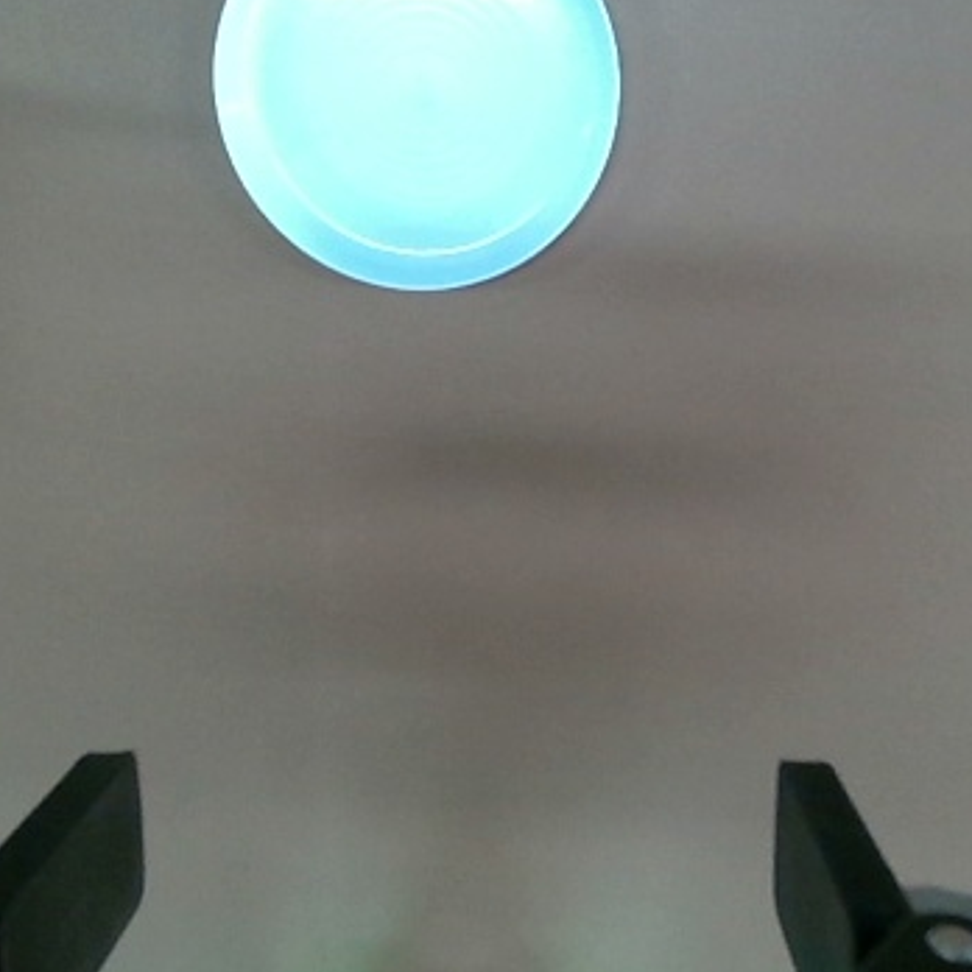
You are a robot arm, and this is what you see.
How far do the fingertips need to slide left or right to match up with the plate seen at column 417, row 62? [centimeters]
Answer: 4.3 to the left
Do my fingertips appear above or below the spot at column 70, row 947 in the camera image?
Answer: above
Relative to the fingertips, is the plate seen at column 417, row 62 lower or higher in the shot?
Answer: higher
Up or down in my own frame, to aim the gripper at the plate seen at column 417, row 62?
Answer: up
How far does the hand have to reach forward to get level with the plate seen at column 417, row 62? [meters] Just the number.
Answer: 0.364
